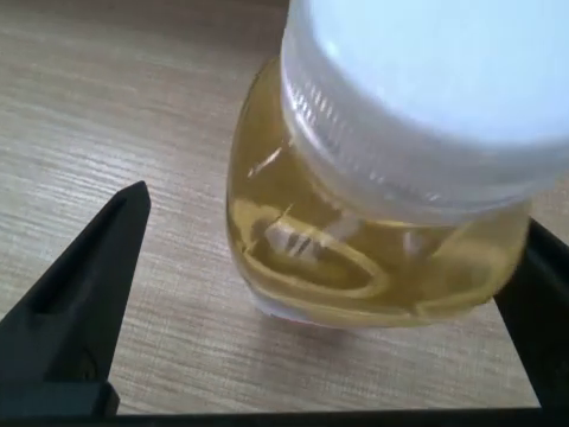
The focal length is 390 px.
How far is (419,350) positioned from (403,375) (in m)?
0.015

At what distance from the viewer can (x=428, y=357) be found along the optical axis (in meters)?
0.201

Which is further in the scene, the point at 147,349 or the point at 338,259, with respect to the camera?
the point at 147,349

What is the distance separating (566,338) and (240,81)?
0.215 meters

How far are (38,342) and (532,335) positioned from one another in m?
0.102

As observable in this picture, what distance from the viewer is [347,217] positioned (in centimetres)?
6.2

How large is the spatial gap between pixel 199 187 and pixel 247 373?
103mm

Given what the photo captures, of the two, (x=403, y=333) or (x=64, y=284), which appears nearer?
(x=64, y=284)

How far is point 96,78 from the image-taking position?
243 millimetres

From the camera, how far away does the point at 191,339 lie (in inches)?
7.81

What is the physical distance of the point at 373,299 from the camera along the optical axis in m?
0.071

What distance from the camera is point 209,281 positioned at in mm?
207

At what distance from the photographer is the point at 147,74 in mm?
244

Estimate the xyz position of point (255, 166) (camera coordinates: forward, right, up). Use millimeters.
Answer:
(70, -5, 8)

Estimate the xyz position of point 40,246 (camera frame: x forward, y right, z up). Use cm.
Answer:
(21.0, -13.5, -1.8)

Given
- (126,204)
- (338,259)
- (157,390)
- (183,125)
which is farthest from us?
(183,125)

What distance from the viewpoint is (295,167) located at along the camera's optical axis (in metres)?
0.063

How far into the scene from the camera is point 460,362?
20.2 centimetres

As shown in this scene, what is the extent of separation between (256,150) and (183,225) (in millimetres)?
155

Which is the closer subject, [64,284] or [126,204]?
[64,284]

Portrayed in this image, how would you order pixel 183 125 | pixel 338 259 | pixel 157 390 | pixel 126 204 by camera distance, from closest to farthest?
pixel 338 259
pixel 126 204
pixel 157 390
pixel 183 125

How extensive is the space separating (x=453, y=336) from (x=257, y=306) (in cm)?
10.2

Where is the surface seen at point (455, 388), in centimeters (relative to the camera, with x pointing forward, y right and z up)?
(19.8, 8.6, -8.8)
